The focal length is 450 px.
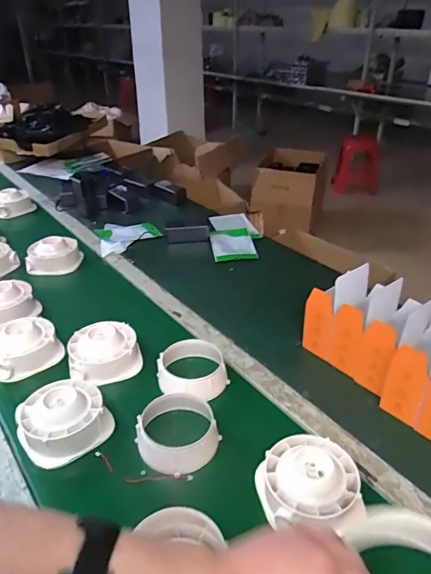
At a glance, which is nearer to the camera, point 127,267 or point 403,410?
point 403,410

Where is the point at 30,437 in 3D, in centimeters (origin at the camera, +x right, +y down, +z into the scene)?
(-27.9, 22.7, 67.2)

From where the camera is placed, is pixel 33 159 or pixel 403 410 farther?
pixel 33 159

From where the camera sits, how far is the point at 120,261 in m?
1.218

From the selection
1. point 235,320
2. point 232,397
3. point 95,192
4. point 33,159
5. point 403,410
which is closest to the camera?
point 403,410

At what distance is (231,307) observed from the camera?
105.3 cm

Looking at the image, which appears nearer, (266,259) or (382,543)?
(382,543)

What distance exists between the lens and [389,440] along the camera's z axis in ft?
2.344

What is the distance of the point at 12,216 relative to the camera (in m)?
1.488

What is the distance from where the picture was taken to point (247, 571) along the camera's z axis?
12.28 inches

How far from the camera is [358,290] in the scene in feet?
2.658

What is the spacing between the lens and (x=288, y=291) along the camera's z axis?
105.0 centimetres

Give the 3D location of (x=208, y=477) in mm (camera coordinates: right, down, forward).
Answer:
(-13, 347, 809)

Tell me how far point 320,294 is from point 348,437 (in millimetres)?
255

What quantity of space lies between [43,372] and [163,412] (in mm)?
276

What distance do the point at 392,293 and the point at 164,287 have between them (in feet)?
1.859

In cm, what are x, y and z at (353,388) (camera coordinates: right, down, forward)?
(24.9, 18.3, 80.3)

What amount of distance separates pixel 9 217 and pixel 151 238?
543 mm

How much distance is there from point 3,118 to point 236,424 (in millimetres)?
2017

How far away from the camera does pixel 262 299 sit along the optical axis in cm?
105.0

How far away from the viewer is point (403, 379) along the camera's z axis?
70.6 centimetres

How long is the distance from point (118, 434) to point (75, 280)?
510 mm

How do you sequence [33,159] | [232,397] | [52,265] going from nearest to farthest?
[232,397] < [52,265] < [33,159]
